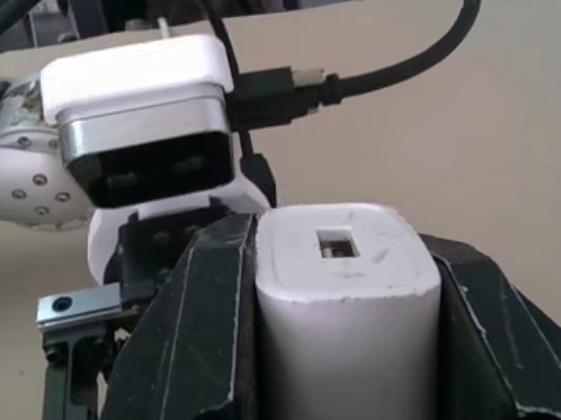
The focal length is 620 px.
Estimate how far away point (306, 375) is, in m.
0.07
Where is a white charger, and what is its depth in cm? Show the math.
Location: (347, 326)
Opposite edges: (265, 370), (436, 368)
Size in pixels = √((436 - 265)² + (370 - 368)²) = 171 px
Physical size ≈ 2.0 cm
Depth = focal length · physical size / size in pixels = 620 · 2.0 / 171 = 7.3 cm
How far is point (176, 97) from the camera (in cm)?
16.1
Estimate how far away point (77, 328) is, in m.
0.18
